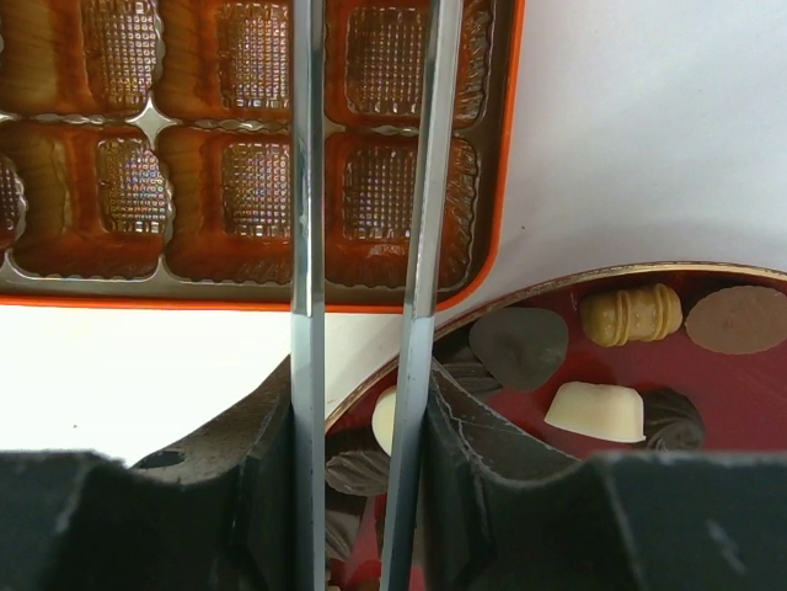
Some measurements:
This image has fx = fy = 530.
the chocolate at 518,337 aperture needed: 0.030 m
